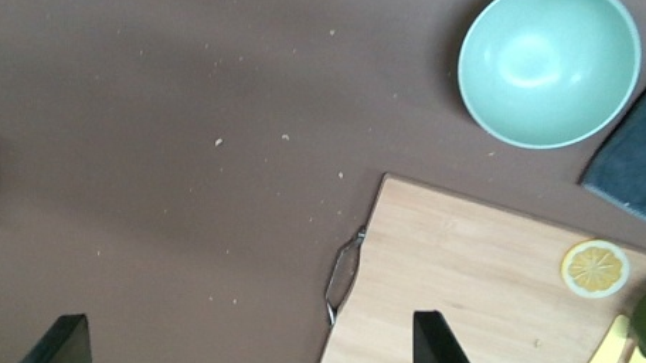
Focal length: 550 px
Distance of the cutting board at (445, 253) from the gripper fingertips, in cm? Leave out the unit. -> 39.2
